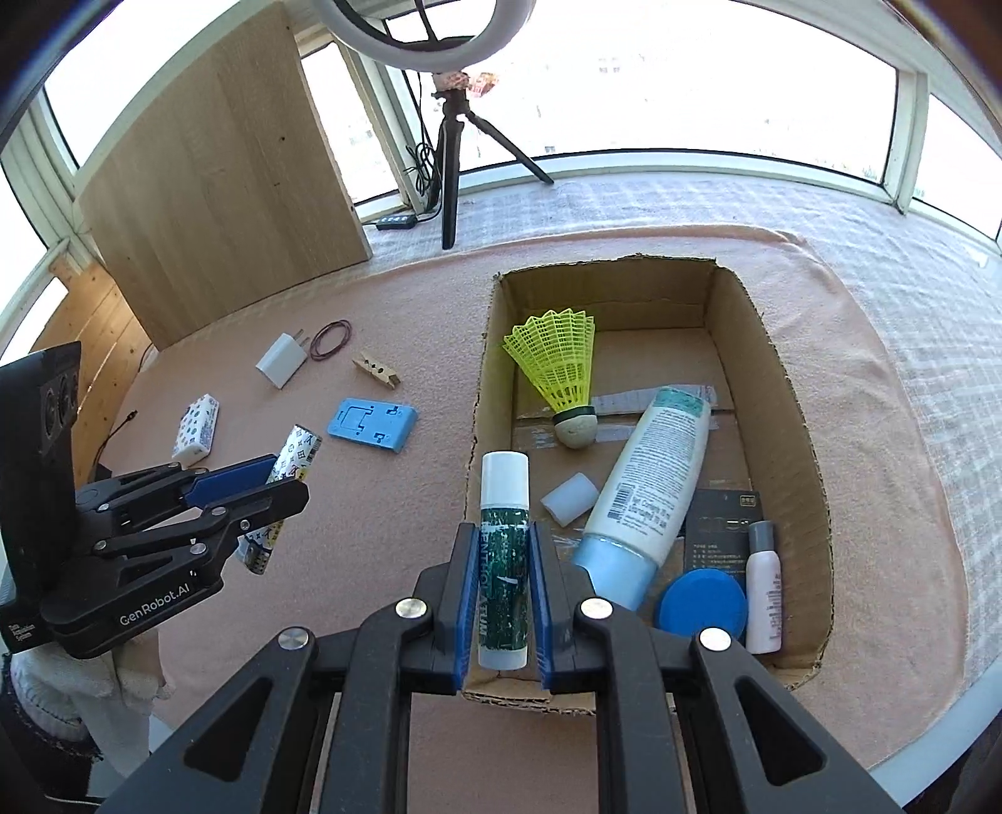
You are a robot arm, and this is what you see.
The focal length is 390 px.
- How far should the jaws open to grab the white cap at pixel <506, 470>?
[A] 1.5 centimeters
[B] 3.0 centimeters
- [A] 1.5 centimeters
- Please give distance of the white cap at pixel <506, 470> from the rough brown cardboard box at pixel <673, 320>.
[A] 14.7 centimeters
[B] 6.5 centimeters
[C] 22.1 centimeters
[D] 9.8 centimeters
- [C] 22.1 centimeters
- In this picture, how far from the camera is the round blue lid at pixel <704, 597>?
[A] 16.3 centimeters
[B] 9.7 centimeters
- [A] 16.3 centimeters
